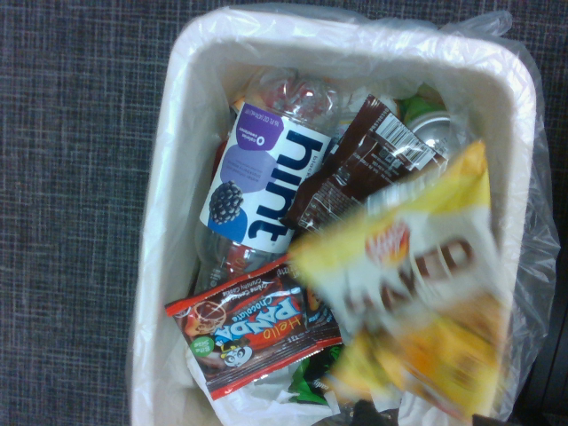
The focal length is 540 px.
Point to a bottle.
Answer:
[258, 182]

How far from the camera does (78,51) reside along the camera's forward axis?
0.343 metres

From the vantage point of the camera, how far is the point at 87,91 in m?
0.345

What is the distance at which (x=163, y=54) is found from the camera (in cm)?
33.6

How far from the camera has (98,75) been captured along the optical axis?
34.3cm

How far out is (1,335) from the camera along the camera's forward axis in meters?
0.369
